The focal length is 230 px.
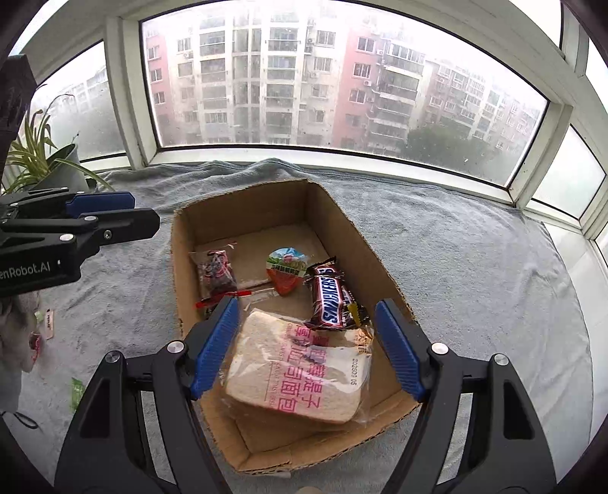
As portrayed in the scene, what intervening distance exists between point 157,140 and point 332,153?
34.8cm

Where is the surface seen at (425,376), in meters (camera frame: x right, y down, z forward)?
(0.041, 0.046, 0.062)

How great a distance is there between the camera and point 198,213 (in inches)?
9.37

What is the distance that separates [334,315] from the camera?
17.5 cm

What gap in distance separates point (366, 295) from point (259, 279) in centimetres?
11.1

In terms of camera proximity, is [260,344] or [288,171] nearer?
[260,344]

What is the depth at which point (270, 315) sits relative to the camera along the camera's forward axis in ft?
0.610

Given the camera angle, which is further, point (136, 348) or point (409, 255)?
point (409, 255)

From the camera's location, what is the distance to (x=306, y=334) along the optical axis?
17.4cm

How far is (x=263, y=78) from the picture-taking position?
1.006 ft

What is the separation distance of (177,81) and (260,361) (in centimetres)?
43.3

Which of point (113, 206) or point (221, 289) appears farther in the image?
point (221, 289)

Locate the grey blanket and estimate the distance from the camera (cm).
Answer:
[475, 265], 28.4 cm

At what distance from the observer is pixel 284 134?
385 millimetres

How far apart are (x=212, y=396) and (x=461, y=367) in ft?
0.522

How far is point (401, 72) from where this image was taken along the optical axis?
0.285m

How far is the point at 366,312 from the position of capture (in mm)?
217

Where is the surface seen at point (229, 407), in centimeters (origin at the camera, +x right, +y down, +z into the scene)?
(-5.6, 12.4, 13.4)
